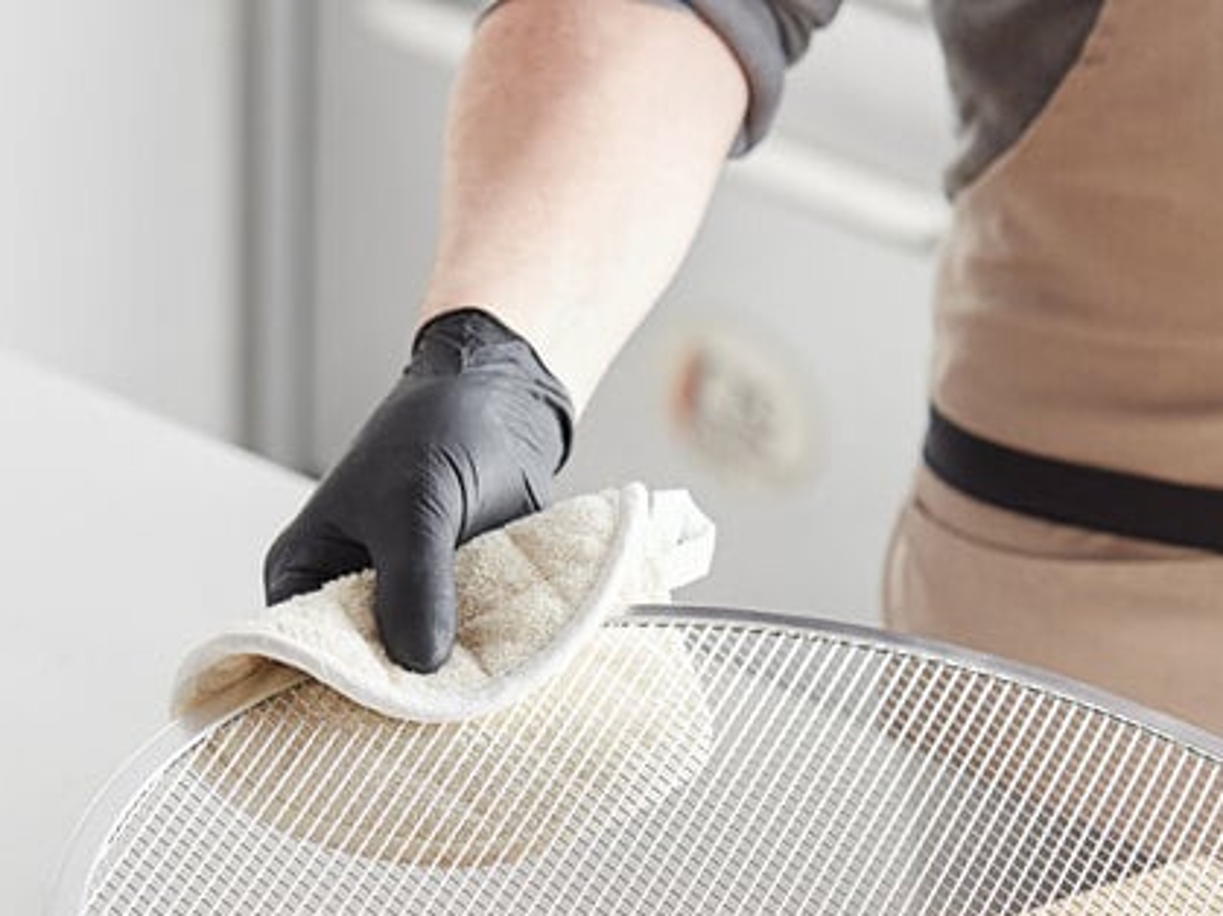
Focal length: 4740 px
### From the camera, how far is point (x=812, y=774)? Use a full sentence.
From where the picture was taken, point (x=812, y=774) is about 168.4 centimetres away.

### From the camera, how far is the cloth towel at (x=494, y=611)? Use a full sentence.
From where the picture was taken, the cloth towel at (x=494, y=611) is about 169.5 centimetres away.

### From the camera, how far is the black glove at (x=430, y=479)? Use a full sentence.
From where the picture was taken, the black glove at (x=430, y=479) is about 170.9 centimetres away.

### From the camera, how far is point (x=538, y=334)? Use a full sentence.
From where the picture was taken, point (x=538, y=334) is about 185.8 centimetres away.

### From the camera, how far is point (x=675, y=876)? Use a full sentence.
From where the picture was taken, point (x=675, y=876) is about 161.0 centimetres away.

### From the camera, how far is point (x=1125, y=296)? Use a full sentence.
From where the picture was taken, point (x=1125, y=296) is about 195.8 centimetres away.

